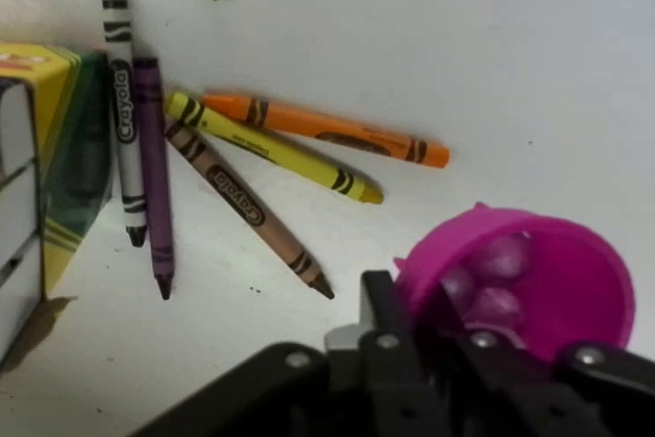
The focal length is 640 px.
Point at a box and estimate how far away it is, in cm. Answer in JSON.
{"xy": [71, 146], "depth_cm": 17.9}
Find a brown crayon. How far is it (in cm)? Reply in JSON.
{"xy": [248, 203], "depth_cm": 24.1}
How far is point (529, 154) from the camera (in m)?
0.245
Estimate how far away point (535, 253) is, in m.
0.177
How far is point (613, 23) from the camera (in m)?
0.229
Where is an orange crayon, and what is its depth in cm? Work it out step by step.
Pixel: (335, 130)
Opposite edges: (199, 97), (450, 156)
Apparent size = √((450 − 199)² + (156 − 97)²) = 258 px
Physical size ≈ 9.4 cm
Depth = focal length × physical size / apparent size = 640 × 9.4 / 258 = 23.3 cm
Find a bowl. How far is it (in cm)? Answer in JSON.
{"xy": [585, 288], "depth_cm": 16.5}
